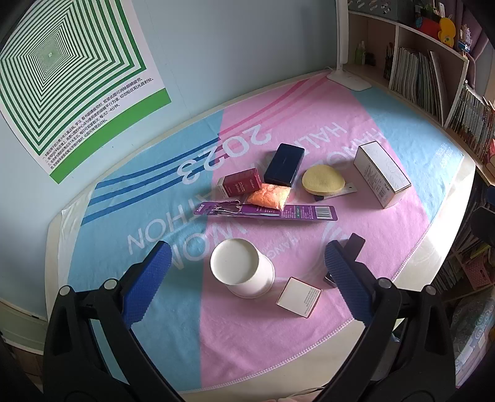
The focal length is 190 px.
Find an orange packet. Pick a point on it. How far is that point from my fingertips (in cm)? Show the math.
Where the fingertips would meet: at (248, 243), depth ~ 13.1 cm
Orange packet: at (269, 196), depth ~ 29.7 cm
Forward = object depth - fingertip depth = 29.7 - 13.1 = 16.6 cm
Right of the fingertips ~ 3.3 cm
Down from the fingertips ~ -3.0 cm
Total distance = sqrt(forward**2 + right**2 + down**2) = sqrt(16.6**2 + 3.3**2 + (-3.0)**2) = 17.2 cm
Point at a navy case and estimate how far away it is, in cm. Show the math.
Pixel: (285, 164)
Edge pixels: (271, 160), (297, 170)
Size in the image = sqrt((297 - 271)**2 + (170 - 160)**2) = 28 px
Real size ~ 5.1 cm
Depth = focal length * real size / size in the image = 190 * 5.1 / 28 = 34.6 cm
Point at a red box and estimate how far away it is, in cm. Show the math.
Pixel: (239, 182)
Edge pixels: (234, 173), (240, 196)
Size in the image = sqrt((240 - 234)**2 + (196 - 173)**2) = 24 px
Real size ~ 4.1 cm
Depth = focal length * real size / size in the image = 190 * 4.1 / 24 = 32.5 cm
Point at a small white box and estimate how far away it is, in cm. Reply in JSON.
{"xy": [298, 297], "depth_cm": 19.2}
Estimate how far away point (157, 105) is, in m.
0.458
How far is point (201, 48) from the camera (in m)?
0.400
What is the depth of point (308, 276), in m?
0.239
